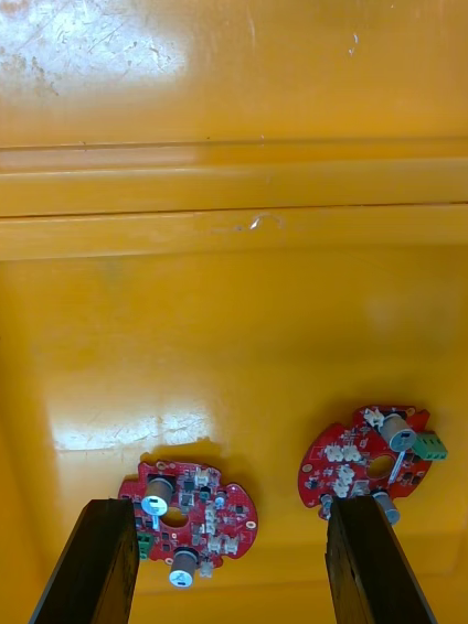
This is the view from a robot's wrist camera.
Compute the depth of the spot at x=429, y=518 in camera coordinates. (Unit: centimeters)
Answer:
Roughly 30.2 centimeters.
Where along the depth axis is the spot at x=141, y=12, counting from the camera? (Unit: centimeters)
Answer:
18.0 centimeters from the camera.
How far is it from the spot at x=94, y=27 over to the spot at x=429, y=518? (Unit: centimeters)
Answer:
35.2 centimeters or so.
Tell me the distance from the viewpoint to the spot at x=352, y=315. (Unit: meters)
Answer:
Close to 0.237 meters.
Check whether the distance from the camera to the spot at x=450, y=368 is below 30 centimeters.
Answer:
Yep
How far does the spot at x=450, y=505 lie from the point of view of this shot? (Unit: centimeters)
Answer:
It's 29.7 centimeters away.
